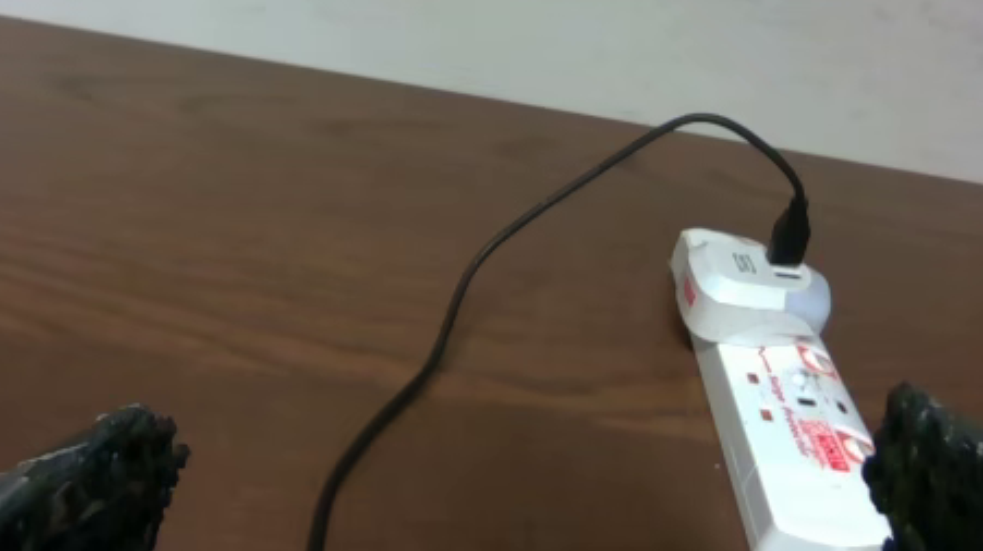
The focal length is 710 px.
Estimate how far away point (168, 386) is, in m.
0.300
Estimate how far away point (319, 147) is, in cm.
49.8
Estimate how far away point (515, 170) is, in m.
0.511
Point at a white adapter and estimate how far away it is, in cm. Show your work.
Position in the image: (755, 305)
Edges: (716, 424), (841, 387)
Apparent size = sqrt((841 - 716)^2 + (424 - 387)^2) = 130 px
True size ≈ 6.2 cm
Distance from the camera = focal length * true size / apparent size = 710 * 6.2 / 130 = 33.9 cm
